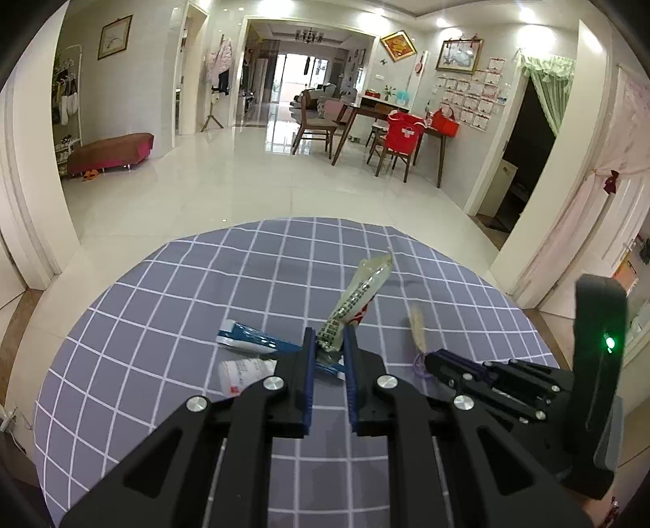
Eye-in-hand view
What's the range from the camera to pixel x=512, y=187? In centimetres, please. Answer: 233.4 cm.
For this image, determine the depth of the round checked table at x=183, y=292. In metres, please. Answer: Close to 0.200 m.
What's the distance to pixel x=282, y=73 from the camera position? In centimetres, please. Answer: That's 359.4 cm.
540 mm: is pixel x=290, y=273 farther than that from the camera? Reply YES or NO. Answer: NO
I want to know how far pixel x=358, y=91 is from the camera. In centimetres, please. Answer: That's 335.1 cm.
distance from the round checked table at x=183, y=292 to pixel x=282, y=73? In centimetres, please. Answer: I'd say 510.1 cm.
